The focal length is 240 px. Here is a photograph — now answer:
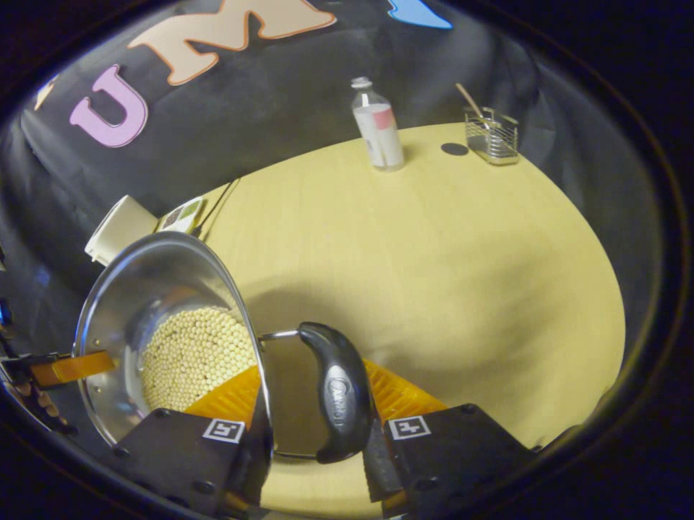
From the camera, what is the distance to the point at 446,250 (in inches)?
10.31

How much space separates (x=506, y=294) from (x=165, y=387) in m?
0.38

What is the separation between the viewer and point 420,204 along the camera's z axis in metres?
0.31

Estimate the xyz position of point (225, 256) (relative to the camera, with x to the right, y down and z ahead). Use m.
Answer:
(-0.211, -0.009, 0.364)

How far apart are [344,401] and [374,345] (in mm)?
144

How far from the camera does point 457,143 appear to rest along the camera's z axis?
374 millimetres

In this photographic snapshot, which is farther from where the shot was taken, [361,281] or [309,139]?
[309,139]

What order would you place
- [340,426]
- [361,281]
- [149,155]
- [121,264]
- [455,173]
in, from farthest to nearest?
1. [149,155]
2. [455,173]
3. [361,281]
4. [121,264]
5. [340,426]

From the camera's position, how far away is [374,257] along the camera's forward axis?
283 millimetres

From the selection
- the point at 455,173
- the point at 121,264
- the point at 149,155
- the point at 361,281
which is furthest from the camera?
the point at 149,155

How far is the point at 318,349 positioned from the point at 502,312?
0.21 m

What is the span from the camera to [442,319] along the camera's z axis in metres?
0.22

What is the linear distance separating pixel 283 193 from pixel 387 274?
0.28 meters

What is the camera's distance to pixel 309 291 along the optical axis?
0.920 ft

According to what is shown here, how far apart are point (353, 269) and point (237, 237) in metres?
0.24

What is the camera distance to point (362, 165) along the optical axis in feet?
1.31

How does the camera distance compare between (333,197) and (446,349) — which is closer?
(446,349)

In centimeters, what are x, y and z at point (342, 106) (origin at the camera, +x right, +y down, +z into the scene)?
(0.6, -36.7, 38.9)

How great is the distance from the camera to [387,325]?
23.2cm

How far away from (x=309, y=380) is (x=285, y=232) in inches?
9.68

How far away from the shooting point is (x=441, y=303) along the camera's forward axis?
0.23 metres

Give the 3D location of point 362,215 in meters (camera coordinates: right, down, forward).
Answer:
(0.023, -0.072, 0.328)

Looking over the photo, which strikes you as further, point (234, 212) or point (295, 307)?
point (234, 212)
